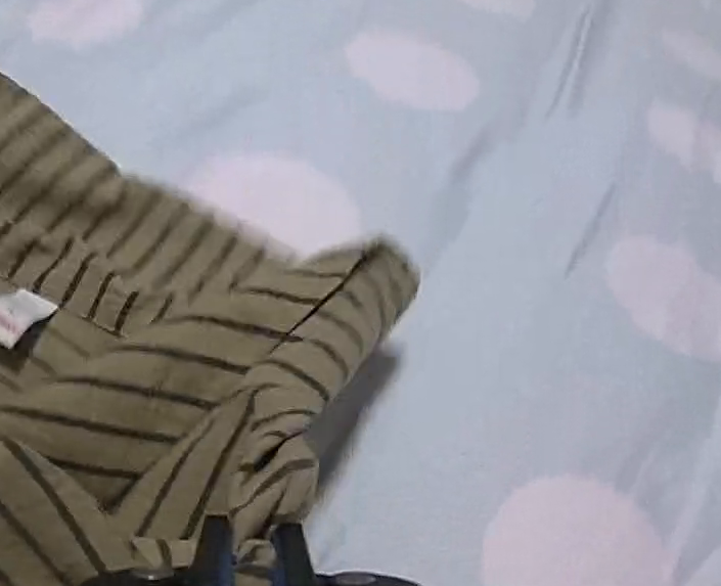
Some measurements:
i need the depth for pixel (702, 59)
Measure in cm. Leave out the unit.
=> 49.8
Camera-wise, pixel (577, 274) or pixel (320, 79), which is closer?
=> pixel (577, 274)
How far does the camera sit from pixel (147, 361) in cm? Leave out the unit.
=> 18.5
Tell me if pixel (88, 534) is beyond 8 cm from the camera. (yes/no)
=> yes
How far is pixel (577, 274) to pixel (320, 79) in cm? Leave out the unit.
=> 15.4
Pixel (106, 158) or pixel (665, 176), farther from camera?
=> pixel (665, 176)
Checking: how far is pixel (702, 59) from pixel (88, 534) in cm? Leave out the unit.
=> 51.5
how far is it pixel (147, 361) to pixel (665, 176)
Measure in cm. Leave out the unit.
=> 29.8
